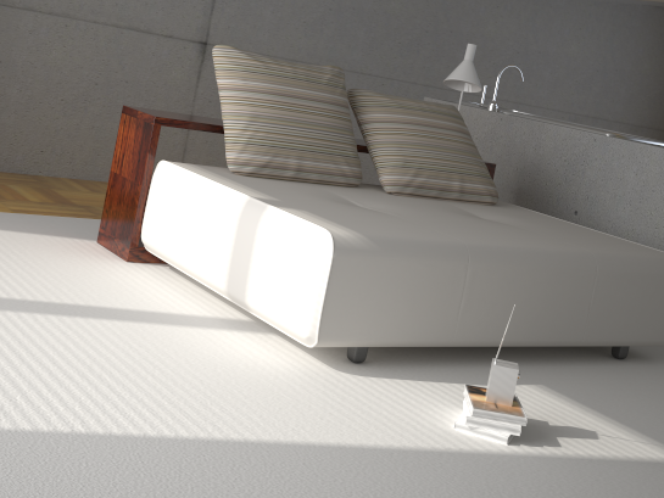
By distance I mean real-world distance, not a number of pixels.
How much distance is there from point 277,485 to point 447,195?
301 cm

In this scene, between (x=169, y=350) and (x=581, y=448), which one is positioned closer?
(x=581, y=448)

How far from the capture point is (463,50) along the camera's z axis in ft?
30.2

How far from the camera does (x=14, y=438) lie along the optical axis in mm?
3021

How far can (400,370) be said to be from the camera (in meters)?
4.33

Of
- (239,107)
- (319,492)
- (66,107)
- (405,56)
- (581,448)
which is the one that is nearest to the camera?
(319,492)

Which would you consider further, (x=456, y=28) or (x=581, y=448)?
(x=456, y=28)

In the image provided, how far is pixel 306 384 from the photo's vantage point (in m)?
3.94

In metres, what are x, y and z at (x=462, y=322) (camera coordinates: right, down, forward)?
(0.53, 0.29, 4.45)

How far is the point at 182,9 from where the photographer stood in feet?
25.3

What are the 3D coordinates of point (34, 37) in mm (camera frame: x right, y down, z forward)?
(-1977, -1410, 7207)

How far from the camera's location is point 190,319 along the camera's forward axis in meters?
4.52

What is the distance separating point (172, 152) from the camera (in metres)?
7.97

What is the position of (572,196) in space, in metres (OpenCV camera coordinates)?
(1.51, -0.32, 6.70)

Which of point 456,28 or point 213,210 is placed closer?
point 213,210

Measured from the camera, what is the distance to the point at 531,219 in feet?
18.6

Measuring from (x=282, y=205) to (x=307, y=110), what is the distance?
3.54 feet

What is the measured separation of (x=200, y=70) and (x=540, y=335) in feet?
13.3

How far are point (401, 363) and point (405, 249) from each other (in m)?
0.51

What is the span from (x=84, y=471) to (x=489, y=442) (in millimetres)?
1383

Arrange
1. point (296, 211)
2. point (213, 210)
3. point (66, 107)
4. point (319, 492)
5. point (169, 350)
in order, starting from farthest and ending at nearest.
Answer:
point (66, 107)
point (213, 210)
point (296, 211)
point (169, 350)
point (319, 492)

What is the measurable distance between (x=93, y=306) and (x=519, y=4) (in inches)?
241

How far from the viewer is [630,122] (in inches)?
417
